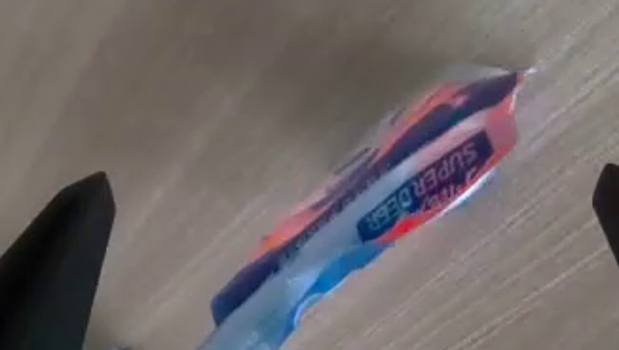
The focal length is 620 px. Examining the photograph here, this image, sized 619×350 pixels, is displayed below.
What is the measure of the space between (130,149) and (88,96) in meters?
0.053

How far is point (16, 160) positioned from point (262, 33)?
0.247 metres

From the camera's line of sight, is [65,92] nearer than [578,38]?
No

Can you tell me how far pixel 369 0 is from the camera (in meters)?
0.333

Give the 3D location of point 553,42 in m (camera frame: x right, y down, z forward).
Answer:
(0.112, -0.060, 0.291)

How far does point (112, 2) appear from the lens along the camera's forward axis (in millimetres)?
423

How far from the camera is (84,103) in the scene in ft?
1.459

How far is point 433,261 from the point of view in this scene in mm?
329

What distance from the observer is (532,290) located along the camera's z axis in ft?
1.010

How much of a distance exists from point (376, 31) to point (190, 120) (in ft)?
0.444

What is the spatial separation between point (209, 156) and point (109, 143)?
0.089 meters

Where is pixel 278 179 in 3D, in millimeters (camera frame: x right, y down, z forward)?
(-19, 3, 368)

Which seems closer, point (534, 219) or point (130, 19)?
point (534, 219)

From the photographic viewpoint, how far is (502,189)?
310 mm

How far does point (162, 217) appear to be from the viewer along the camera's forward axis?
415 millimetres

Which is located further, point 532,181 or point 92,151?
point 92,151

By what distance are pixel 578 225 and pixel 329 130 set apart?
5.44 inches

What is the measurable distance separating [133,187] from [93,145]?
0.154 ft

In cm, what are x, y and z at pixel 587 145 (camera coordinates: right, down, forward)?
(12.9, -1.3, 29.0)

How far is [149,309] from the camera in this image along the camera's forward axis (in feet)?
1.402

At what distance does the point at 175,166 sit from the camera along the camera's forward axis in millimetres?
407
